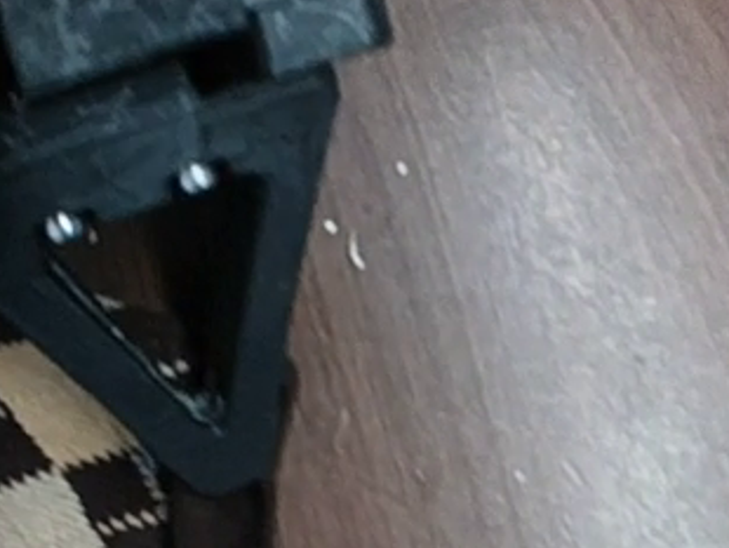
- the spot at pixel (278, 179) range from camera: 12.1 centimeters.
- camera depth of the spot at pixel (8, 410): 16.1 centimeters.
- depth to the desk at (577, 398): 16.7 centimeters.
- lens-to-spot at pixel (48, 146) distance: 10.2 centimeters.
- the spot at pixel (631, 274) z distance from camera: 17.5 centimeters.
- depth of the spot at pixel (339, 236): 17.7 centimeters.
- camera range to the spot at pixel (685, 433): 16.5 centimeters.
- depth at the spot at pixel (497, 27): 19.3 centimeters.
